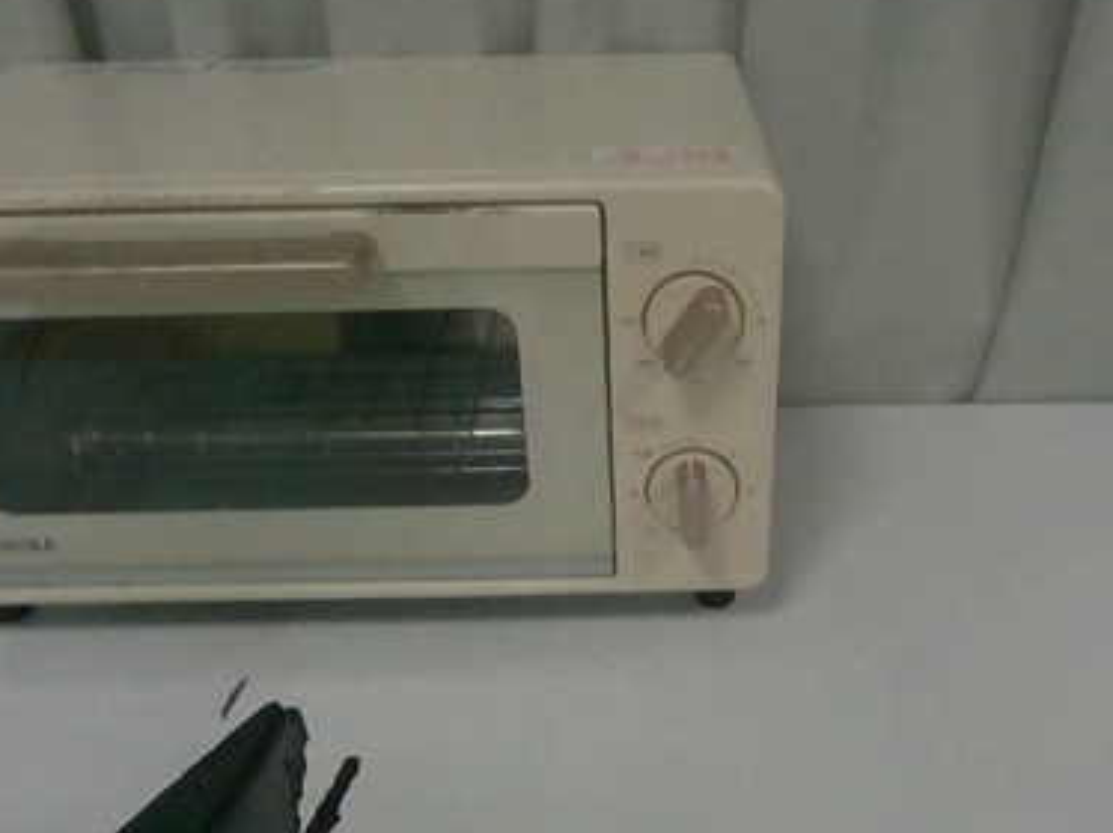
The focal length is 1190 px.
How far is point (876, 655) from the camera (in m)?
0.489
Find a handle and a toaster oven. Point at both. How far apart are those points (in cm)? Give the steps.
Handle: at (22, 269), depth ~ 37.5 cm
Toaster oven: at (185, 230), depth ~ 38.4 cm
Difference in the image plane ~ 5.1 cm
Depth difference = 38.4 - 37.5 = 0.9 cm
Distance = sqrt(difference in the image plane**2 + depth difference**2) = sqrt(5.1**2 + 0.9**2) = 5.2 cm
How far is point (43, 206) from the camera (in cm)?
38.6
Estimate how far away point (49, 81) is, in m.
0.504
